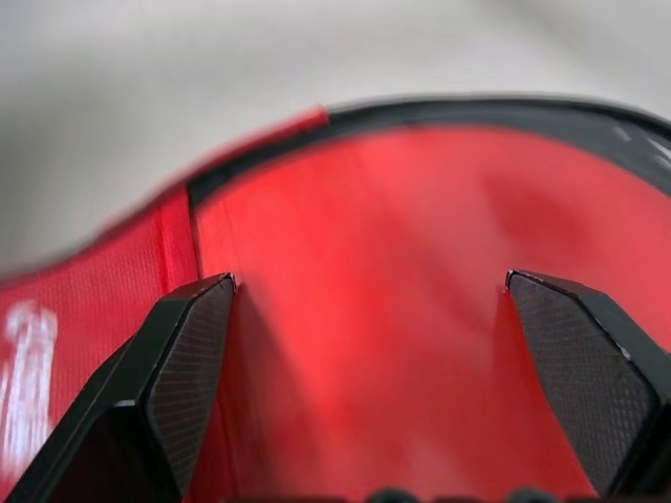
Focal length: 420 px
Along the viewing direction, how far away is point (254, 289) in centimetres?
Around 10.4 cm.
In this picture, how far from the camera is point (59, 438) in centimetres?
Around 5.6 cm.
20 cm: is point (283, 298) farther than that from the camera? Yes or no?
No.
